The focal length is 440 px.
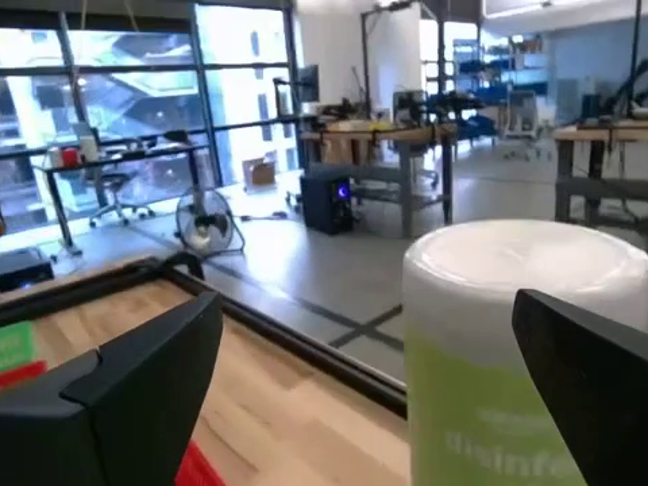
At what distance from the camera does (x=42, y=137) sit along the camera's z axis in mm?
4483

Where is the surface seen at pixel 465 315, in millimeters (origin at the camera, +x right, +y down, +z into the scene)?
(54, 28, 166)

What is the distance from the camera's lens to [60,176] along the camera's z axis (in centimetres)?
442.5

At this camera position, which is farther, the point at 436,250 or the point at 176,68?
the point at 176,68

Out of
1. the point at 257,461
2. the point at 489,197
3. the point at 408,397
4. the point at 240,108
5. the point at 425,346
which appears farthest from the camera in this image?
the point at 240,108

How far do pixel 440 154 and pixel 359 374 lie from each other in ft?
11.80

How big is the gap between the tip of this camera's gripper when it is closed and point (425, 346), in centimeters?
8.6

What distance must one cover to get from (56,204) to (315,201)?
2564mm

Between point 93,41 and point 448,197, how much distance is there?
401.0cm

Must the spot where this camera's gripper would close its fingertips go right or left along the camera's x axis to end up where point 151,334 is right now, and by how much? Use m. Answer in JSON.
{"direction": "left", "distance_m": 0.045}

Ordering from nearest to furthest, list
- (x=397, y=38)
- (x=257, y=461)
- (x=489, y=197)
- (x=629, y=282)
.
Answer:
(x=629, y=282) < (x=257, y=461) < (x=489, y=197) < (x=397, y=38)

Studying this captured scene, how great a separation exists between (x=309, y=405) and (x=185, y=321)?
36.2 cm

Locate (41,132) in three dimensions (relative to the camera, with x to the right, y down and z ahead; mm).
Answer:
(-2862, -1115, 4471)

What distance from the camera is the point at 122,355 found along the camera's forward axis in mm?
72

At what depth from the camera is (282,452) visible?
366mm

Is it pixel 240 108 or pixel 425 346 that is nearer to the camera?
pixel 425 346

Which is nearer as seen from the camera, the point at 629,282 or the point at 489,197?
the point at 629,282

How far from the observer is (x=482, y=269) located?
6.96 inches

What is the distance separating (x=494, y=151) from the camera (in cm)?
527.9

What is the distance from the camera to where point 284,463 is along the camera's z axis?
0.35m

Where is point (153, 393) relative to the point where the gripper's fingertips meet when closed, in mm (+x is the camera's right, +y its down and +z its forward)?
(-43, 8, -34)

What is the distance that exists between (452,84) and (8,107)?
456.6 cm

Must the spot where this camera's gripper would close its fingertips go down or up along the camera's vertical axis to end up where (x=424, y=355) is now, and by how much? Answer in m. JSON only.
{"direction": "down", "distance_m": 0.031}

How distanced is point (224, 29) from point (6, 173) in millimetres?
2884

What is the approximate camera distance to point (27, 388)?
6.2 cm

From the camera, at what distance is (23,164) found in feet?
14.45

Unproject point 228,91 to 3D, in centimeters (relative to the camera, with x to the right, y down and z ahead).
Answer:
(-117.0, -187.7, 542.2)
